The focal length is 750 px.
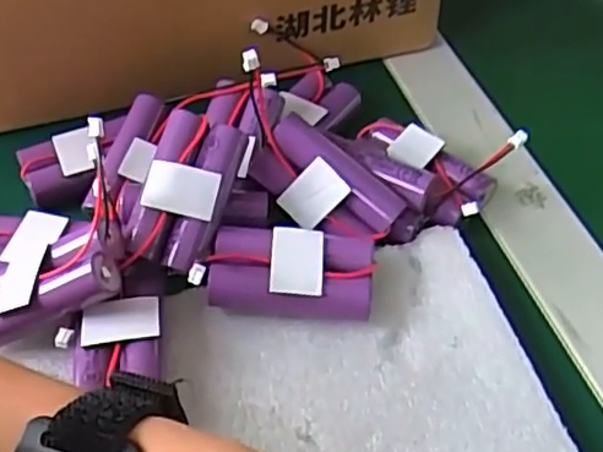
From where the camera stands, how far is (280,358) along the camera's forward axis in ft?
0.998

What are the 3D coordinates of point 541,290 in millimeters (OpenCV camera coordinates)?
(105, 29, 345)

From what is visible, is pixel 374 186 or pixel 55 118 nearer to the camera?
pixel 374 186

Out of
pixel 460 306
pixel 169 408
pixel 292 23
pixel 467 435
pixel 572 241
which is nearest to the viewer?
pixel 169 408

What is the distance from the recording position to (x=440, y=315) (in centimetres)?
31.1

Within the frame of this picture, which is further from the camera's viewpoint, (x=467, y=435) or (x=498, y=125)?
(x=498, y=125)

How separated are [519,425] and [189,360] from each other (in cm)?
12.5

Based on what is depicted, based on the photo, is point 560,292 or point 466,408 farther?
point 560,292

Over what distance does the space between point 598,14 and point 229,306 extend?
38.7cm

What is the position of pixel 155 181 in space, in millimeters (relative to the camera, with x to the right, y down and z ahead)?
(-60, -18, 303)

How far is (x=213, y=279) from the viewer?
30.7cm

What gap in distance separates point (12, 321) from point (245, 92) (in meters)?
0.154

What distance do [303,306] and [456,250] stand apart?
74 millimetres

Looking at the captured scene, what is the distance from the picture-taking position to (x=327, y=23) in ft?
1.328

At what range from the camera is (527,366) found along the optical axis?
0.299 m

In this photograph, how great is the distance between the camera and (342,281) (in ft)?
0.988

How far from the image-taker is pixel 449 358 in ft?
0.982

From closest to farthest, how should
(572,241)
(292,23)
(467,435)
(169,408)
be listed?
(169,408)
(467,435)
(572,241)
(292,23)

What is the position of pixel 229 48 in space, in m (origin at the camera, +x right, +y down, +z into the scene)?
(-0.040, -0.098, 0.408)

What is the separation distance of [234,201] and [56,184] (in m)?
0.096

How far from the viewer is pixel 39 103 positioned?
393 millimetres

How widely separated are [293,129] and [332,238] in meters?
0.051

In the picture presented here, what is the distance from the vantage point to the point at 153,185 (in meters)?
0.303
